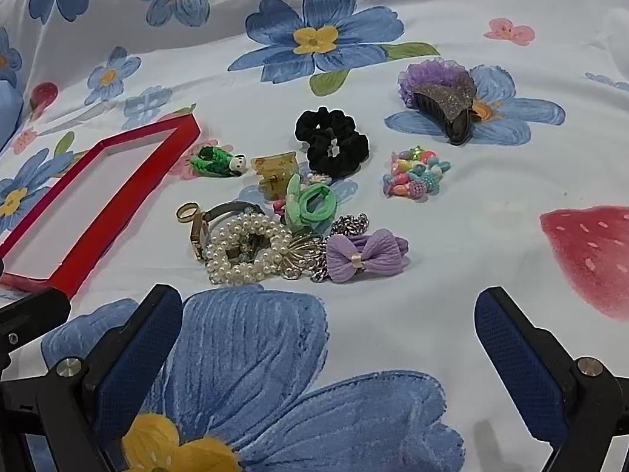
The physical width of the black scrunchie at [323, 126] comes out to 48 mm.
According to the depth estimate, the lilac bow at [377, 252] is 212 mm from the camera.
